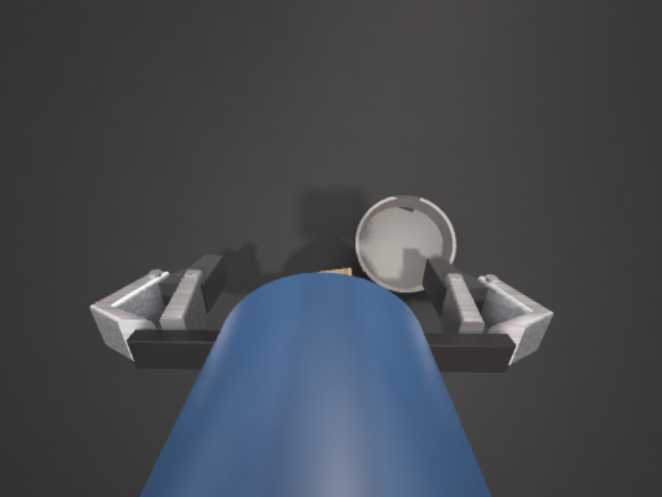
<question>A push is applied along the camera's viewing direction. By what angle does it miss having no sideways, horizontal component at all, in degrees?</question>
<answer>About 11 deg.</answer>
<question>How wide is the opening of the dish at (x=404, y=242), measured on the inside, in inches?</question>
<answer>About 2 inches.</answer>
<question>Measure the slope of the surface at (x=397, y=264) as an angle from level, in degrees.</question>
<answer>About 0 deg.</answer>
